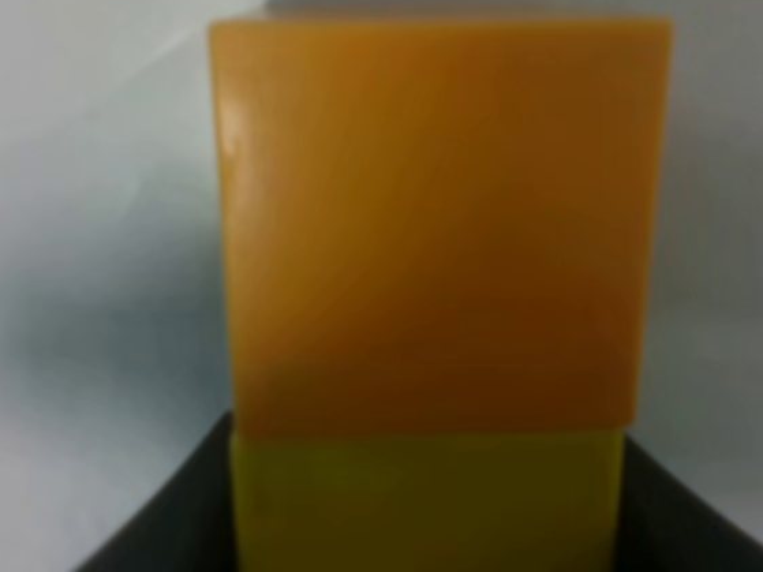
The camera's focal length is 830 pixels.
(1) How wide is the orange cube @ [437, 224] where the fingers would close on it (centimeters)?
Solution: About 4.8 cm across.
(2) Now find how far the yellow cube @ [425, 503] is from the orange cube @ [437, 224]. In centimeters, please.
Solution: ~3.6 cm
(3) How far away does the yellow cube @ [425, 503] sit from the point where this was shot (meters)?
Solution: Somewhere near 0.104 m.
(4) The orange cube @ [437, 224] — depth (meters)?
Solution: About 0.094 m from the camera.
